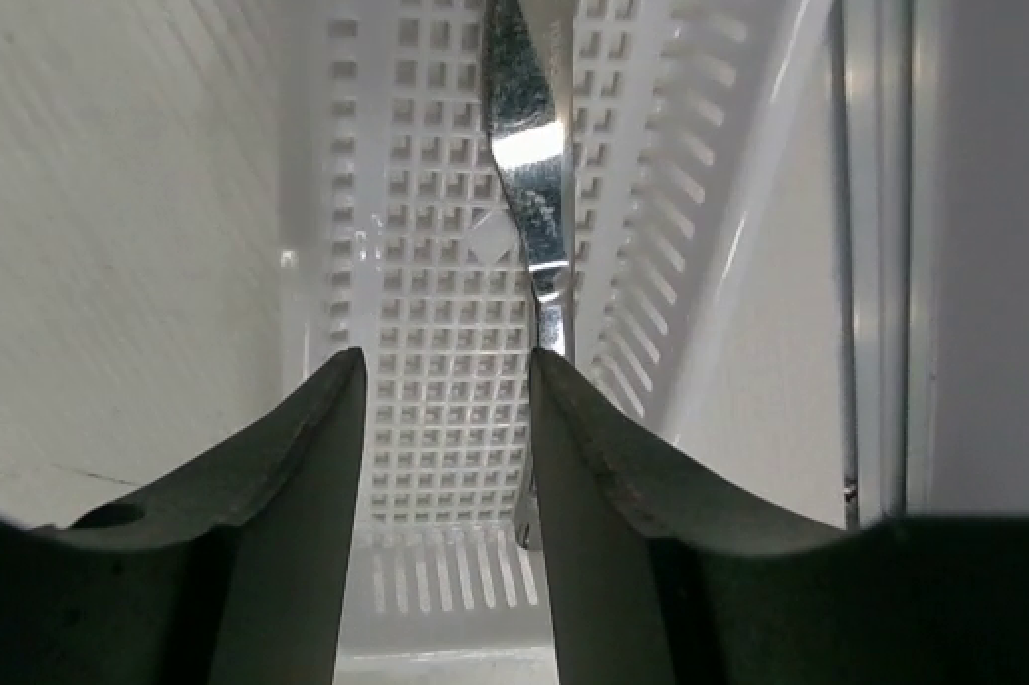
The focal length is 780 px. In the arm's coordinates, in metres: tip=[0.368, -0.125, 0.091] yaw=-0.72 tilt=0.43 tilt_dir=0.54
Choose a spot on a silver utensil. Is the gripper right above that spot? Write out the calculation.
Silver utensil: at (526, 76)
Where the gripper would land: (413, 233)
Error right in the picture: about 0.026 m
Error up in the picture: about 0.043 m
Picture right, in the arm's axes = (cos(yaw), sin(yaw)) = (cos(-0.72), sin(-0.72)) = (0.752, -0.659)
Picture up, in the arm's axes = (-sin(yaw), cos(yaw)) = (0.659, 0.752)
Move = error right * picture right + error up * picture up = 0.026 * (0.752, -0.659) + 0.043 * (0.659, 0.752) = (0.048, 0.015) m
Goal = tip + move = (0.368, -0.125) + (0.048, 0.015) = (0.416, -0.110) m
Distance to move = sqrt(0.048^2 + 0.015^2) = 0.050 m
Lined up (within 0.02 m)? 0.050 >= 0.02, so no
